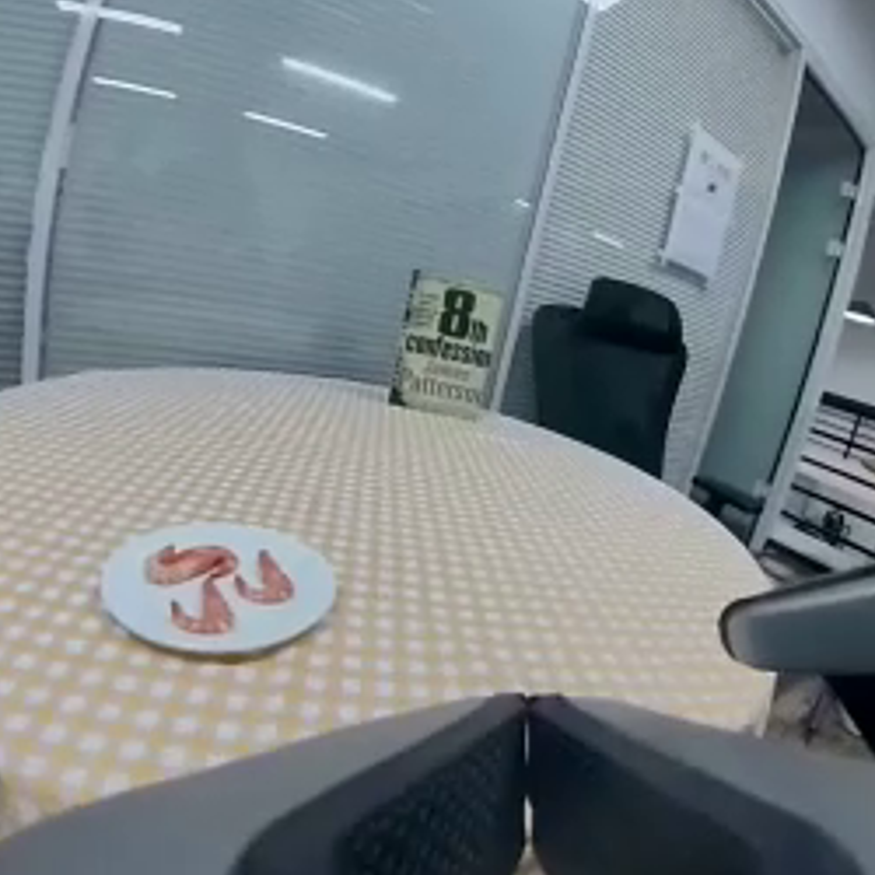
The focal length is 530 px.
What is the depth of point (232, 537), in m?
0.38
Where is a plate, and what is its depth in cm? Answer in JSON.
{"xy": [145, 596], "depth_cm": 28.3}
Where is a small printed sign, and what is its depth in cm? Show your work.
Location: (446, 344)
Endpoints: (404, 337), (494, 351)
Span in pixels = √((494 − 404)² + (351 − 337)²) = 91 px
Physical span ≈ 16.6 cm
Depth = focal length × physical span ÷ span in pixels = 530 × 16.6 ÷ 91 = 96.7 cm
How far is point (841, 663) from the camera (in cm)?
16.2
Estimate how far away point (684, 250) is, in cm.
168.8
